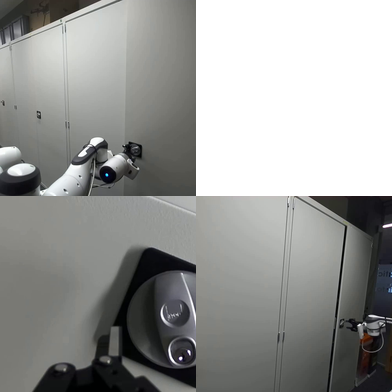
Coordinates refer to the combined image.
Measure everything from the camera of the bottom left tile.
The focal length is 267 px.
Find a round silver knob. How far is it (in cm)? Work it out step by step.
Pixel: (178, 320)
Edge pixels: (162, 366), (192, 272)
Size in pixels = sqrt((192 - 162)^2 + (366 - 272)^2) = 99 px
True size ≈ 8.2 cm
Depth = focal length * true size / size in pixels = 267 * 8.2 / 99 = 22.1 cm
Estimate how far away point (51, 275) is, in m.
0.233
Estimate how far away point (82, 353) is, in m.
0.242
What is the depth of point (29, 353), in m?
0.248
